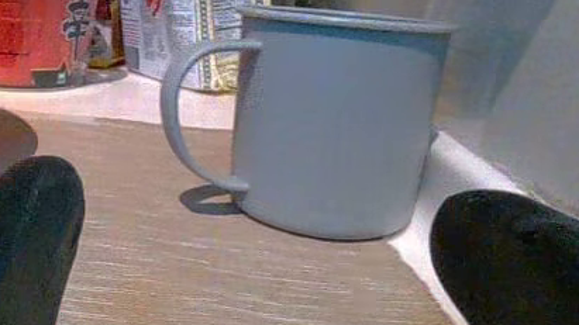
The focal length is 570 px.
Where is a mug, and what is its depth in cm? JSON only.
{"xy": [335, 85], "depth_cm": 19.1}
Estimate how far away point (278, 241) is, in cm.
20.8
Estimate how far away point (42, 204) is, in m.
0.084
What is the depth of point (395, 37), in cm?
18.3
